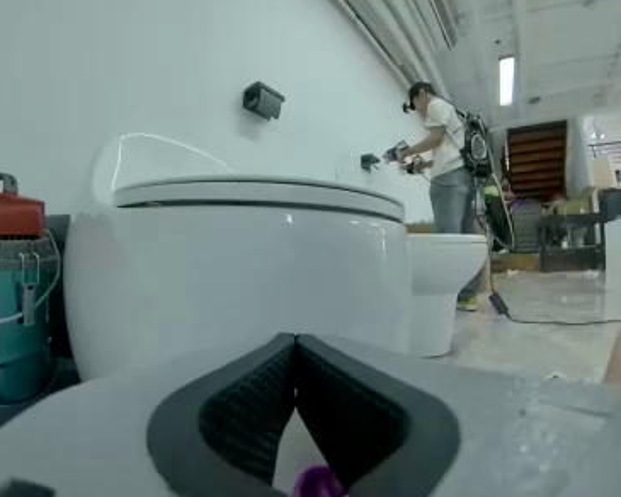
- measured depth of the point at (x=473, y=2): 170 centimeters
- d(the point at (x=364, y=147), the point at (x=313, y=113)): 67 centimeters
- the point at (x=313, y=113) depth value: 143 centimeters
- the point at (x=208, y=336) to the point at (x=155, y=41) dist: 109 centimeters
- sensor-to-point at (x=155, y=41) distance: 68 centimeters
